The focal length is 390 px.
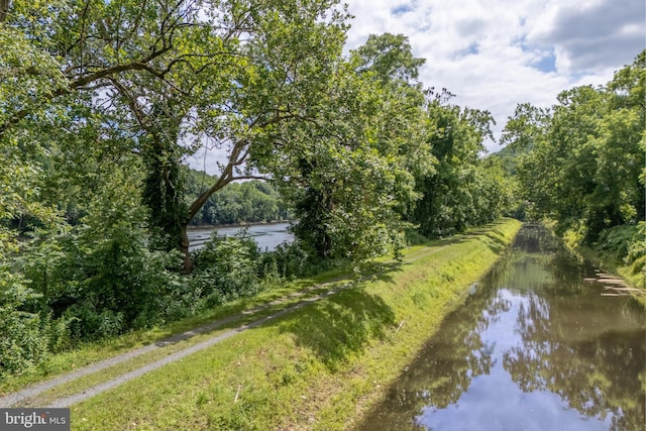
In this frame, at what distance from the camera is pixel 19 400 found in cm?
723

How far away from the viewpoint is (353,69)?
16.2 meters

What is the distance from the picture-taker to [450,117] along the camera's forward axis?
3538 cm

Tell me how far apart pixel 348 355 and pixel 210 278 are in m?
6.24

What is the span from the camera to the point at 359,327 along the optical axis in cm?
1353

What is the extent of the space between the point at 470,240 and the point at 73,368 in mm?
34225

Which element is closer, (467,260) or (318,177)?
(318,177)

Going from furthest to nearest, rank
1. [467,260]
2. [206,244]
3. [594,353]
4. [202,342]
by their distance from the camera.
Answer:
[467,260] → [206,244] → [594,353] → [202,342]

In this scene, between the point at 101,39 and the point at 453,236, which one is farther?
the point at 453,236

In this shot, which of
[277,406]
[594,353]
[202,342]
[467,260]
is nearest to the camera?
[277,406]

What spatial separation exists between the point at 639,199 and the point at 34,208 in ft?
119

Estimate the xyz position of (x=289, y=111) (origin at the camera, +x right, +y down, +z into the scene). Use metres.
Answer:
(-1.25, -3.84, 14.26)

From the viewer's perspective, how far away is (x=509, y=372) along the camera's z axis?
12312 millimetres

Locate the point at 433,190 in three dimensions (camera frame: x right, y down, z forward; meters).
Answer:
(10.65, -2.43, 37.22)

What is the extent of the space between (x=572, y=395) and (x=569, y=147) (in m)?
33.4

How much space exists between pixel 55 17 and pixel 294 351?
34.1 ft

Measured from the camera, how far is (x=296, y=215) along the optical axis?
22156 mm

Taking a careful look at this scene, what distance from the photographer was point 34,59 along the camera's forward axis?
6.80m

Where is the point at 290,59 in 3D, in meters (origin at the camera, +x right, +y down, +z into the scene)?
(-1.17, -5.56, 13.73)

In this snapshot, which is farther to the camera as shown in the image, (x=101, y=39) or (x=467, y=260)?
(x=467, y=260)

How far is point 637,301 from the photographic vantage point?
1912 cm

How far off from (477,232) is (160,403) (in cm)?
4548

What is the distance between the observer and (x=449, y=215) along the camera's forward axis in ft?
133
